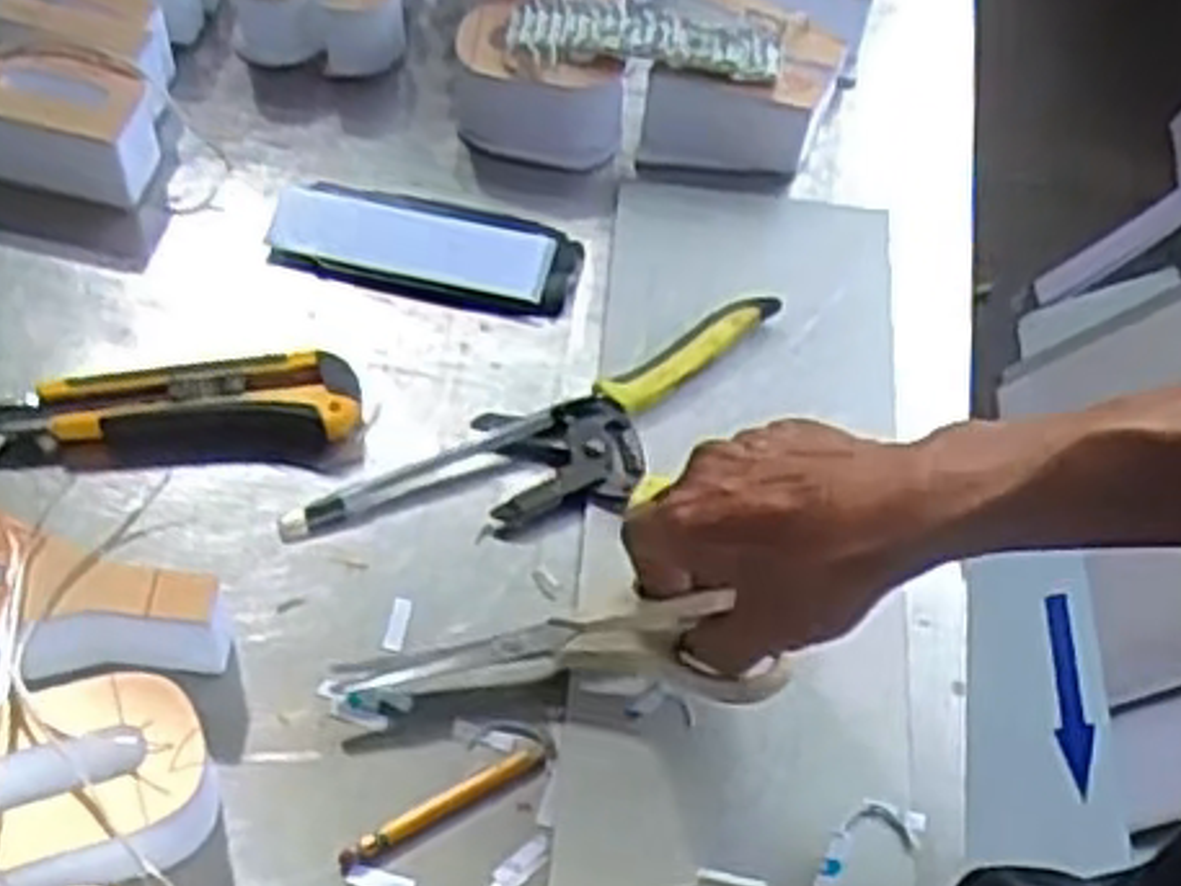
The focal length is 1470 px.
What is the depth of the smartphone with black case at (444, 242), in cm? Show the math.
Edges: (271, 222), (577, 279)
Physical span ≈ 15.1 cm
Span in the image = √((577 - 271)² + (279 - 222)²) = 311 px
Depth = focal length × physical span / span in the image = 1470 × 15.1 / 311 = 71.4 cm
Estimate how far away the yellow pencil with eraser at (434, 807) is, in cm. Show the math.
Edges: (340, 871), (546, 748)
Physical span ≈ 9.2 cm
Span in the image = √((546 - 340)² + (871 - 748)²) = 240 px
Depth = focal length × physical span / span in the image = 1470 × 9.2 / 240 = 56.3 cm
